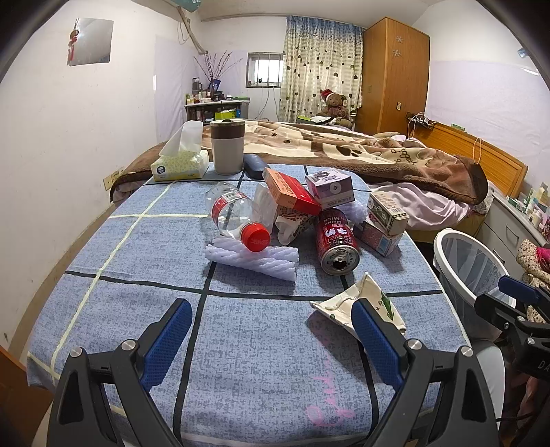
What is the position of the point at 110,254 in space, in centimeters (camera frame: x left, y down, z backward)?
(24.8, 2.1, -25.3)

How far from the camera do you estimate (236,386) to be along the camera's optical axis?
0.14 metres

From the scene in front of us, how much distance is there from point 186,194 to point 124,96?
4.988 feet

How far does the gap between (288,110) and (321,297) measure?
108.97 inches

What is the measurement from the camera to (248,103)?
2.34m

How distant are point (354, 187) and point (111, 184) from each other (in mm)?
1575

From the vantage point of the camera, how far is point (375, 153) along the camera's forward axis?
1.03 metres

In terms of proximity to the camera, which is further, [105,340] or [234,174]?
[234,174]

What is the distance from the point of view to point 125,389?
0.04 metres

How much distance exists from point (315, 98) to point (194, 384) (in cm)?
296.1

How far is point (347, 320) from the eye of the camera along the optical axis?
0.19m

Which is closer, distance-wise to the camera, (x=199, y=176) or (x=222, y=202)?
(x=222, y=202)

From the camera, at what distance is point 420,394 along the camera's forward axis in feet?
0.13

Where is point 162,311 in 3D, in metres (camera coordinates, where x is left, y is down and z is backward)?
(0.118, 0.075, -0.196)

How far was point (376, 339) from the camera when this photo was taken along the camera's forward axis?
7.9 centimetres

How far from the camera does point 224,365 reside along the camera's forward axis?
15.9 cm

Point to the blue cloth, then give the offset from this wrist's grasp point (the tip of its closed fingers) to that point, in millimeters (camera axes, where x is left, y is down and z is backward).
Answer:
(138, 261), offset (187, -6, -120)

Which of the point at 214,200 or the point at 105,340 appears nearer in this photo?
the point at 105,340
